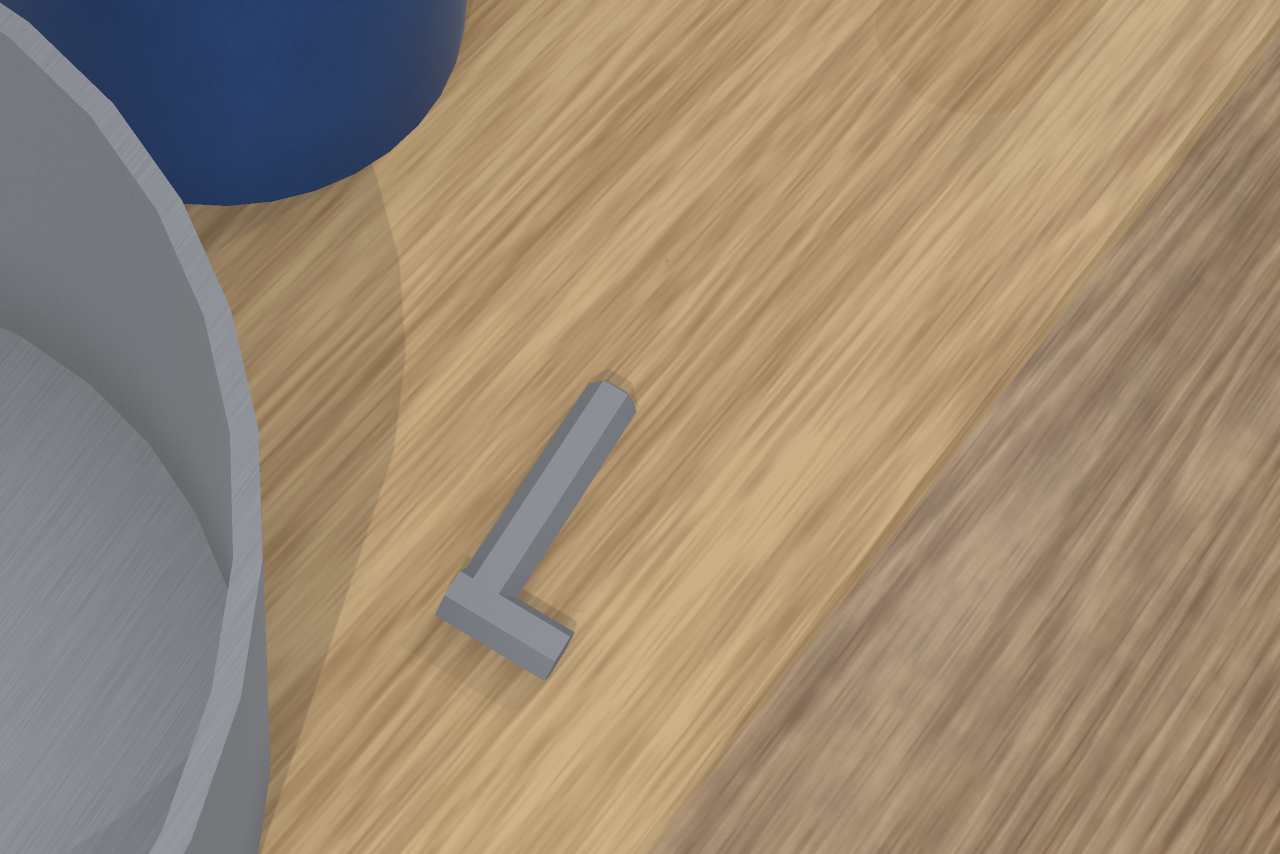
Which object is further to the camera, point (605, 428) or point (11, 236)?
point (605, 428)

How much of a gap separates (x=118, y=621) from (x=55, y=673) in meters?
0.012

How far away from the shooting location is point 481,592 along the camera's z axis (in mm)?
285

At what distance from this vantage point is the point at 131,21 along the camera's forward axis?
26.7 centimetres

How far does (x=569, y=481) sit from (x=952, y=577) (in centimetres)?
104.2

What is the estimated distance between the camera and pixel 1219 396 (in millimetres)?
1398

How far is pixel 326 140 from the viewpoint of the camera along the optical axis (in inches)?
12.03

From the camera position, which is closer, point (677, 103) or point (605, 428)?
point (605, 428)

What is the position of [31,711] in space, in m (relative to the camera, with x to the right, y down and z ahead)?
(-0.090, 0.042, 0.271)

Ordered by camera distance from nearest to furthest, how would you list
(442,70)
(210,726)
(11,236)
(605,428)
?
(210,726) → (11,236) → (605,428) → (442,70)

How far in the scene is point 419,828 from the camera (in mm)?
277

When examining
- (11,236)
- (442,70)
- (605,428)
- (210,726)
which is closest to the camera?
(210,726)

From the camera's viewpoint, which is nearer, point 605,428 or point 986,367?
point 605,428

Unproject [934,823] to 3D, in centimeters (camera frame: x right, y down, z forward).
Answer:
(19.7, 26.5, 123.1)

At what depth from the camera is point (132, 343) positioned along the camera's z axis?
0.259m

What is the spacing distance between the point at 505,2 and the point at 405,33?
0.160 ft

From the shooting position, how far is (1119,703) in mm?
1285

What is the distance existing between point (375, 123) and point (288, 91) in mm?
25

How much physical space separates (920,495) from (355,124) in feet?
0.373

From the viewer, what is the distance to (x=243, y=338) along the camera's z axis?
30.5 cm

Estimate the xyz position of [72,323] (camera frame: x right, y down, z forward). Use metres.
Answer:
(-0.085, -0.016, 0.276)

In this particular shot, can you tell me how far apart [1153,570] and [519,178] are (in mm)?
1089

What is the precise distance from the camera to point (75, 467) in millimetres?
287
